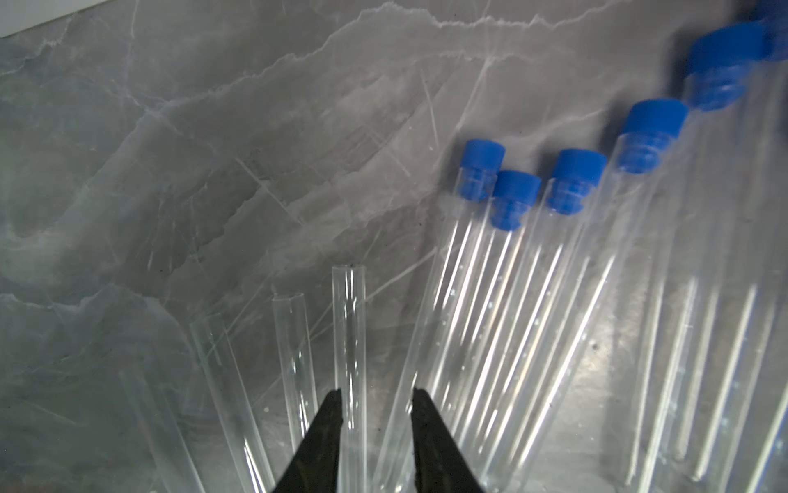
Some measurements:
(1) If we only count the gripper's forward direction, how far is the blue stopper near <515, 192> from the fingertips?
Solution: 4.0 centimeters
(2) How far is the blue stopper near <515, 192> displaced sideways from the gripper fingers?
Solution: 5.0 centimeters to the right
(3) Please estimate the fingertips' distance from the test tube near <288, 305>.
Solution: 7.2 centimeters
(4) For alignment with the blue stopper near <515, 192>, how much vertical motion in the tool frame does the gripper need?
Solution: 5.8 centimeters up
